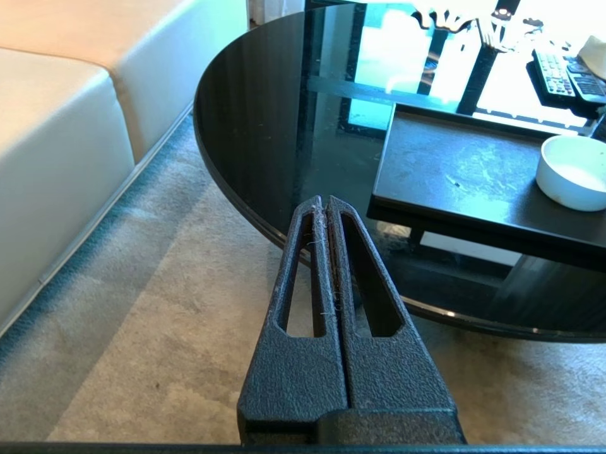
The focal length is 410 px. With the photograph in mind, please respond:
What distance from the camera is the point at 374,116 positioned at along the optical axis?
2.276 feet

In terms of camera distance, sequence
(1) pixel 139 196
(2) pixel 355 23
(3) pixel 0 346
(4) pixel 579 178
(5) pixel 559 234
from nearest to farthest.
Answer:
(5) pixel 559 234 < (4) pixel 579 178 < (3) pixel 0 346 < (2) pixel 355 23 < (1) pixel 139 196

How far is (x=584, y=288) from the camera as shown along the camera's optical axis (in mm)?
465

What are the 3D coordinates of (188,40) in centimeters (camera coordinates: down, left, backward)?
(-51.0, 31.5, -112.5)

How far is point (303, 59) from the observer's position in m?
0.82

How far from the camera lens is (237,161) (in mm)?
589

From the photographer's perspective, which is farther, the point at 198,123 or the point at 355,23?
the point at 355,23

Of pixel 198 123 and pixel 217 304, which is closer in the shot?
pixel 198 123

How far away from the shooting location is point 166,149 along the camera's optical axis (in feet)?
4.34

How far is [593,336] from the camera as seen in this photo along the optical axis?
421mm

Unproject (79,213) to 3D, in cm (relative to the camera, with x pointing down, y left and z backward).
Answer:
(-2.8, 47.0, -85.0)

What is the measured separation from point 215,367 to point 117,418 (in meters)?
0.20

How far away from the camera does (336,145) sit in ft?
2.07

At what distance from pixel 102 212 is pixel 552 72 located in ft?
3.27

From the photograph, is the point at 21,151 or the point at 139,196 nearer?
the point at 21,151

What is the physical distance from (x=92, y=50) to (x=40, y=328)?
0.61 metres

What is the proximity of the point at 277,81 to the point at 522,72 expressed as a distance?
1.631 feet

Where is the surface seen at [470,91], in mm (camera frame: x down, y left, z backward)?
(-253, -311, -783)

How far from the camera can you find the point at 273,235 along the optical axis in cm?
49.7

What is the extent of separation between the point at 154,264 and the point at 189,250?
8.9 centimetres

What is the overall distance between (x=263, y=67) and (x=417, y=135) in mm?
331

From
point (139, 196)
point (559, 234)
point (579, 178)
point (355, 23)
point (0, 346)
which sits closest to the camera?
point (559, 234)

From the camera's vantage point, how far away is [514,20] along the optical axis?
3.389 feet
